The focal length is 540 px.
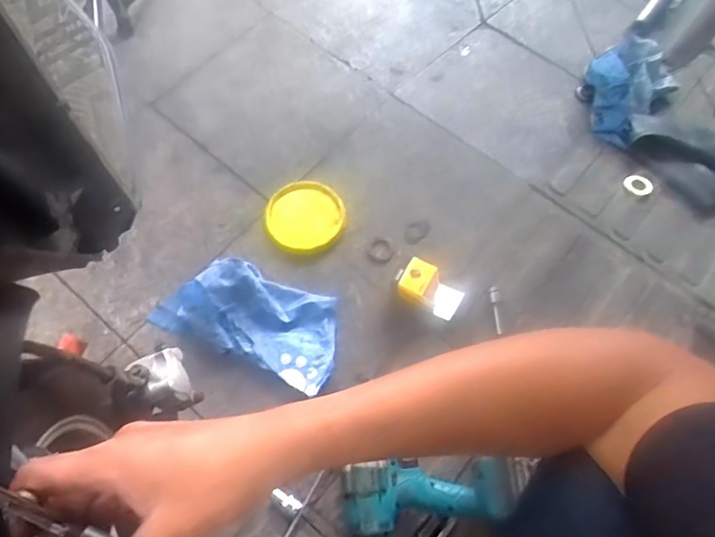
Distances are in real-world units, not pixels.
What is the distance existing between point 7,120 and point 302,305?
19.84 inches

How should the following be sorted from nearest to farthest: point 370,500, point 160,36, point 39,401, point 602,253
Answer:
point 39,401 < point 370,500 < point 602,253 < point 160,36

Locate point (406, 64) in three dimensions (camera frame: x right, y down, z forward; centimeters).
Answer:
(8.9, -36.6, 97.5)

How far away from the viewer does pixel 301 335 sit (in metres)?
0.76

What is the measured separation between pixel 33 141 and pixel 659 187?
893 mm

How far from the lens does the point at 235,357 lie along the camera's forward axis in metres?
0.73

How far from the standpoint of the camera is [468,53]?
39.77 inches

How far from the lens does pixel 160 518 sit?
27.9 cm

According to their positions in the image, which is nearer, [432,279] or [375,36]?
[432,279]

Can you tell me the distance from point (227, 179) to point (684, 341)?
737mm

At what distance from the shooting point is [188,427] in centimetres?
30.5

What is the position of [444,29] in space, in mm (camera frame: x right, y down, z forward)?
(164, -453, 1030)

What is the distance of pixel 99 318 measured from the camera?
778 mm

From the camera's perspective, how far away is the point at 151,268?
81.0cm

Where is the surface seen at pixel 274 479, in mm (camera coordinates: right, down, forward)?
(-46, 117, 301)

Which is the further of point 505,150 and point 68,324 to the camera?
point 505,150

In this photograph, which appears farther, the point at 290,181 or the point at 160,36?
the point at 160,36

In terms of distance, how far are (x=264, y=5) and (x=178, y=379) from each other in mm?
734

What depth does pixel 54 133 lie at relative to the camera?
31.8cm

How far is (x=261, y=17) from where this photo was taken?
999mm

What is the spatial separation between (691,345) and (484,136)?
17.67 inches

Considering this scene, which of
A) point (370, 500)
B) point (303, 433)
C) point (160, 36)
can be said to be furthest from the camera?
point (160, 36)

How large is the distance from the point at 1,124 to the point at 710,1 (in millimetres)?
1254
